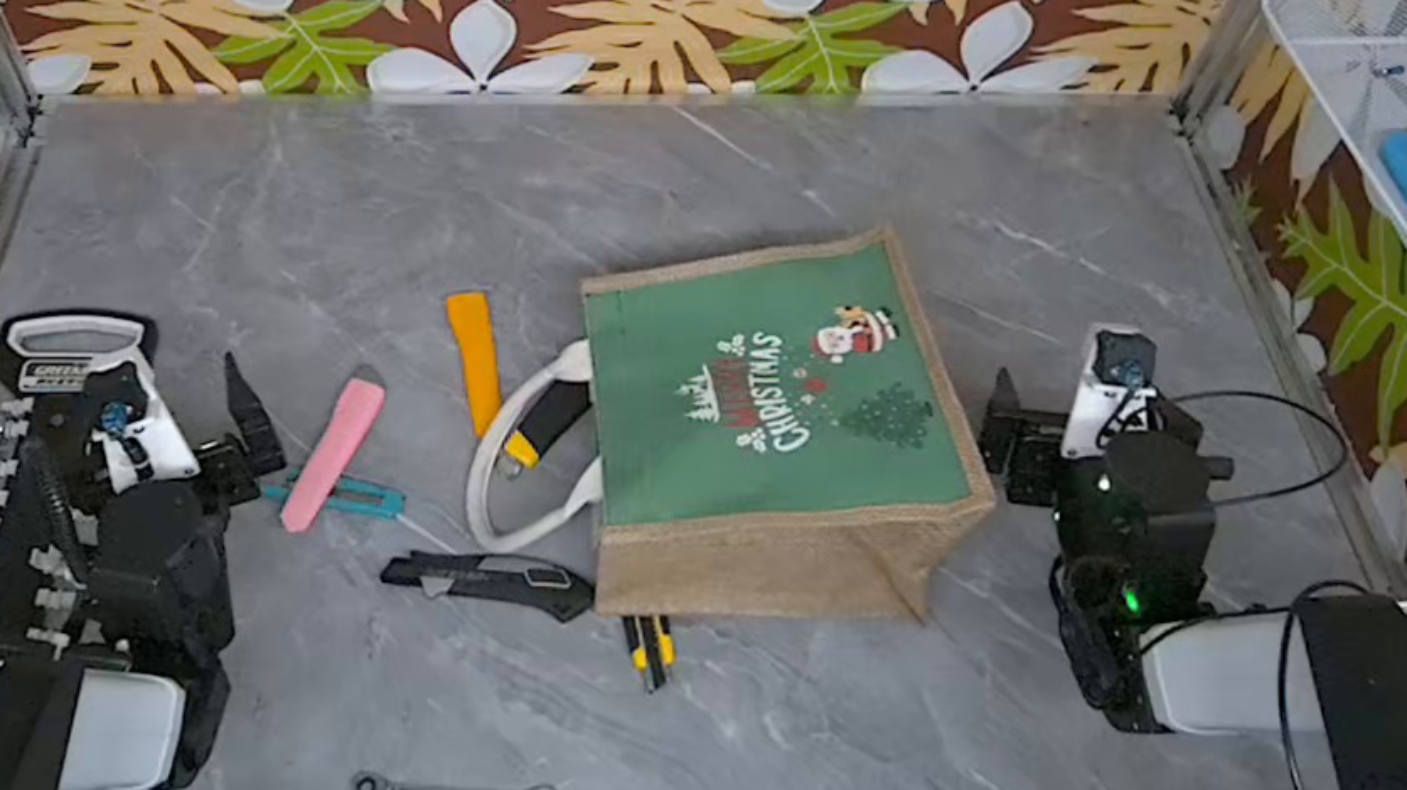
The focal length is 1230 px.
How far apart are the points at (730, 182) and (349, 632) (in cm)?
53.4
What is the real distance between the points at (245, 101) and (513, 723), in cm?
67.8
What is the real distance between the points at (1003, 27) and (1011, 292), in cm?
27.7
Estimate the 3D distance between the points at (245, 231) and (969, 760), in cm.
72.5
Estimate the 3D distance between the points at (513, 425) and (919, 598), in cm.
32.6
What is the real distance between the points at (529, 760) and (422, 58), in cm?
66.5
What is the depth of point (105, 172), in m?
1.18
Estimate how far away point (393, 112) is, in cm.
122.8
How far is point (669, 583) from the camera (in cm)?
88.5
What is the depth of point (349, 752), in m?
0.84
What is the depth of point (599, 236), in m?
1.13
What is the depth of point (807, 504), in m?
0.80
